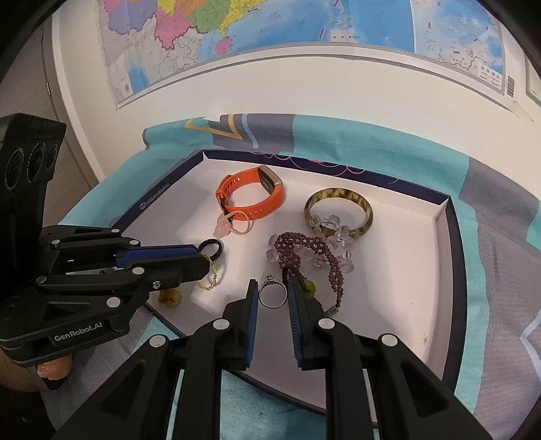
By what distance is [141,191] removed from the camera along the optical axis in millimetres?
270

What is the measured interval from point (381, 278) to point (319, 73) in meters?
0.257

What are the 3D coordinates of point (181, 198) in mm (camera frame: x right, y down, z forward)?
(-108, -43, 230)

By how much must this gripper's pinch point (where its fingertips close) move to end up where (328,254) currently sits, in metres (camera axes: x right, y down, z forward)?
(0.036, -0.023, 0.004)

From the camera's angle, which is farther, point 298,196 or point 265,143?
point 265,143

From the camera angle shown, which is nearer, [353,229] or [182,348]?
[182,348]

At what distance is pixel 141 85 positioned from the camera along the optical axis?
0.345 metres

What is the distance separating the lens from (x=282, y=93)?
25.5 centimetres

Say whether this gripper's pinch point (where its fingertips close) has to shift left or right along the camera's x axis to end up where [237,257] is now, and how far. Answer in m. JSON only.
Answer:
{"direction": "left", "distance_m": 0.028}

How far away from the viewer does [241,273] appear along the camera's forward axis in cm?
15.2

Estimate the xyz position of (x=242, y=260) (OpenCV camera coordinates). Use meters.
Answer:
(-0.023, 0.021, 0.160)

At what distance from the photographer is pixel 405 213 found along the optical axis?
16.8 cm

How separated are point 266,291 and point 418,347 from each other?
4.37 inches

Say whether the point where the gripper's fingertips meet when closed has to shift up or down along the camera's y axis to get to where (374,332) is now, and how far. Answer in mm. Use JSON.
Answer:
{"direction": "down", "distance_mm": 25}

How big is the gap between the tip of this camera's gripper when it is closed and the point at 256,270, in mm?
27

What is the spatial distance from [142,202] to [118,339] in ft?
0.476

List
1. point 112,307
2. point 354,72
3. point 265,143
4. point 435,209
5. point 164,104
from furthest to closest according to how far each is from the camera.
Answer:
point 164,104 > point 265,143 > point 354,72 > point 435,209 > point 112,307

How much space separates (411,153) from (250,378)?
0.280m

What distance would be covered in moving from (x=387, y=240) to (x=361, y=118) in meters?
0.178

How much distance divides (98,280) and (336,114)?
30.6 centimetres

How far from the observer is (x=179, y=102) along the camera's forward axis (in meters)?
0.346

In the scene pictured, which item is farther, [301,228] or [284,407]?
[301,228]

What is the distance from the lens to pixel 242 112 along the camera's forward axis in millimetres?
307

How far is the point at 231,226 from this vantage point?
7.21 inches

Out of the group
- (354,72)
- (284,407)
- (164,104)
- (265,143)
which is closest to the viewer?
(284,407)

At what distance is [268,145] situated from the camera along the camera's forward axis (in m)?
0.309

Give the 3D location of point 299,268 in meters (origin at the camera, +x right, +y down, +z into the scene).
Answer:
(0.018, 0.023, 0.137)
